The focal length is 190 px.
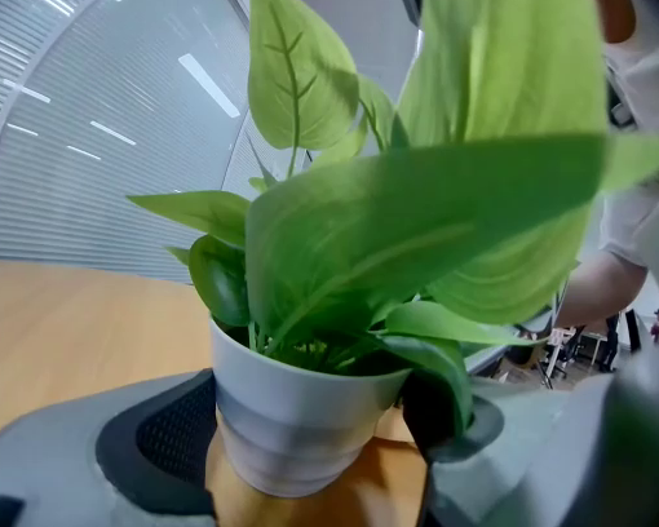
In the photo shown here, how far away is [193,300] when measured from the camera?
38.5 cm

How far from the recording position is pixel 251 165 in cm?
135.8

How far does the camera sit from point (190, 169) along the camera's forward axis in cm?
84.0

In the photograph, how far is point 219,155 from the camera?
1.013m

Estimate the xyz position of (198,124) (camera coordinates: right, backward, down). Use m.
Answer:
(-0.682, -0.800, -0.764)

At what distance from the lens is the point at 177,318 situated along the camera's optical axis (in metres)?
0.267

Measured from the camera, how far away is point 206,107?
0.806 metres

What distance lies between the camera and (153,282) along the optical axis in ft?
1.345

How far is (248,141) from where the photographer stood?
1.249 metres

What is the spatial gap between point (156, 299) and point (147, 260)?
61.3 centimetres

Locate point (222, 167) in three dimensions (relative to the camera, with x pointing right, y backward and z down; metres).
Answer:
(-0.661, -1.072, -0.622)

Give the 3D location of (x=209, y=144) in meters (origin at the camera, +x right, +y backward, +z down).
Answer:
(-0.672, -0.920, -0.706)

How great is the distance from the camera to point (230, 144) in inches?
42.65
